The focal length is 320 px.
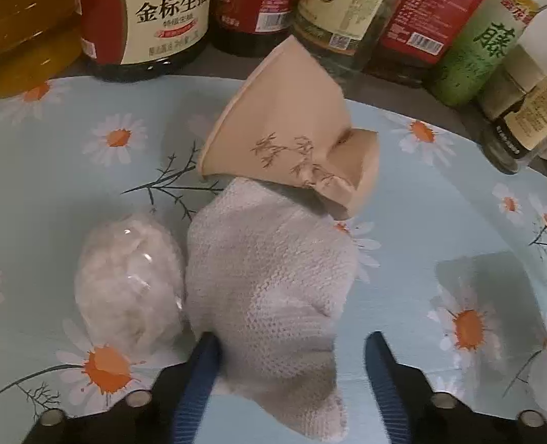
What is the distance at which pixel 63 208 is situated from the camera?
0.478 ft

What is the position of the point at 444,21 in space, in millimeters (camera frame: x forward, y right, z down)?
(182, 126, -160)

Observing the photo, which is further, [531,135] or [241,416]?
[531,135]

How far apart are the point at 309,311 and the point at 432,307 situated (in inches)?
4.10

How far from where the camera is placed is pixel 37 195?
14.5 centimetres

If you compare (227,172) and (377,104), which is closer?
(227,172)

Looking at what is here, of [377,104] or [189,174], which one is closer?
[189,174]

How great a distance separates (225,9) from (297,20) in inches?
2.04

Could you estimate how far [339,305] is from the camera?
0.346 ft

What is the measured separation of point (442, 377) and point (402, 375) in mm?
96

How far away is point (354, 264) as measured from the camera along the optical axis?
0.113 meters

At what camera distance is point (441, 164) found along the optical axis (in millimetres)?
216

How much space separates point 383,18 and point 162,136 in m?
0.164

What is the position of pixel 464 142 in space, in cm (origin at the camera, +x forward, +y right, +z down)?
(23.9, 16.7, -7.6)

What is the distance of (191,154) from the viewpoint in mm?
174

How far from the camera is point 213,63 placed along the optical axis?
0.215 meters

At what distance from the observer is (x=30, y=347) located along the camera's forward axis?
0.367 ft

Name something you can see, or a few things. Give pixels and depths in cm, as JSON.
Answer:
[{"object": "white knitted cloth", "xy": [274, 287], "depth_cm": 10.0}, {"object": "white crumpled wad", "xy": [131, 281], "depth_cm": 9.4}, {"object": "daisy-print table cover", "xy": [38, 204], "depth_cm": 14.3}, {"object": "crushed beige paper cup", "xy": [290, 133], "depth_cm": 12.4}]
